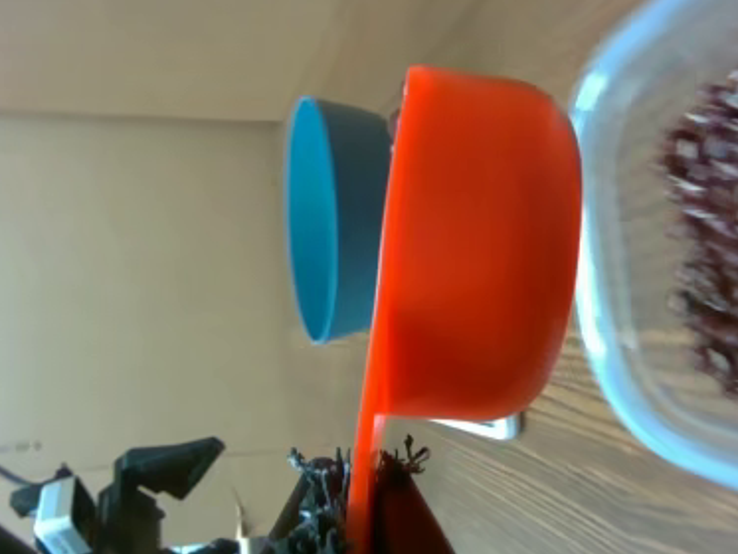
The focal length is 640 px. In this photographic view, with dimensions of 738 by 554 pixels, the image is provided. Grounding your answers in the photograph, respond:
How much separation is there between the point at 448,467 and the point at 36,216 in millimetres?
867

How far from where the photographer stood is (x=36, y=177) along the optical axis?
106.0 centimetres

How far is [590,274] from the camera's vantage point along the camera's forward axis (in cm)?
18.9

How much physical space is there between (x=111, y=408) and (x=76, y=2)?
2.177 feet

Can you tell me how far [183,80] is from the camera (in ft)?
3.108

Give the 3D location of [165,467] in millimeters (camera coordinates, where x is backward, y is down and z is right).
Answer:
(-533, 157, -167)

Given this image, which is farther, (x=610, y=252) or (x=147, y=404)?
(x=147, y=404)

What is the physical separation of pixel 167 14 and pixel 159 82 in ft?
0.737

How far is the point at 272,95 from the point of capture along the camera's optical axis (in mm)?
1030

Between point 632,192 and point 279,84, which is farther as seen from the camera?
point 279,84

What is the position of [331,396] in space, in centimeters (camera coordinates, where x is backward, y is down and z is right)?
(-87.1, 16.1, -5.0)

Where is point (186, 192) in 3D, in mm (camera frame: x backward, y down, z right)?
(-1142, -150, -324)

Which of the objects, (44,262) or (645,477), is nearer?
(645,477)

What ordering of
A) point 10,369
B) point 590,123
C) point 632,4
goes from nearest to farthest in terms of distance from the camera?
point 590,123 < point 632,4 < point 10,369

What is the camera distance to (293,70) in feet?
3.045

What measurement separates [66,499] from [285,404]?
0.765 meters

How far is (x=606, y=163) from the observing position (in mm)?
187

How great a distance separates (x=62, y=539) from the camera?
45.0 cm

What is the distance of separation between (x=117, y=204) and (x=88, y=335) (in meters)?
0.226

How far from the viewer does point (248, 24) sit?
0.776m

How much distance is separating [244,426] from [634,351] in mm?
1067

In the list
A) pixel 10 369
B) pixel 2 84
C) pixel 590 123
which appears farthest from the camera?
pixel 10 369

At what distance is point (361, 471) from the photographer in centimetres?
8.1
